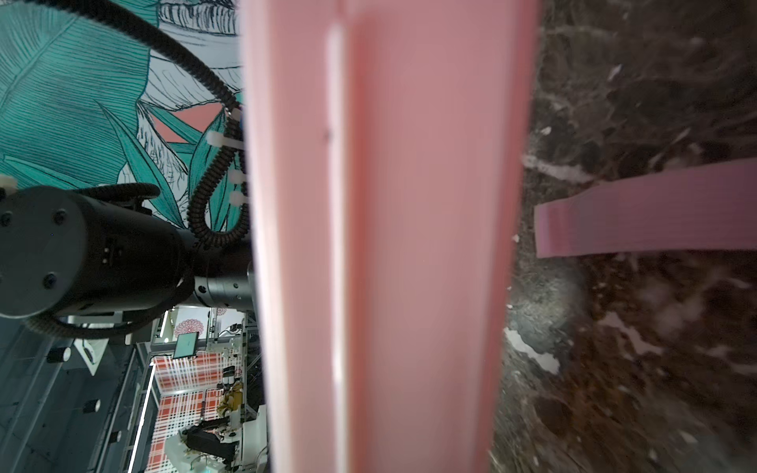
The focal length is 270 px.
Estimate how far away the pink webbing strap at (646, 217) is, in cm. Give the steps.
Actual span ≈ 2.7 cm
Edge pixels: (645, 175), (648, 250)
Span in pixels = √((648 − 645)² + (250 − 175)²) = 75 px
Distance from the camera = focal length × actual span / span in pixels = 270 × 2.7 / 75 = 9.7 cm
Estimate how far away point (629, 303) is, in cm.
10.4
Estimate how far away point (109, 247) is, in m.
0.131
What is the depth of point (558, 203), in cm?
12.9
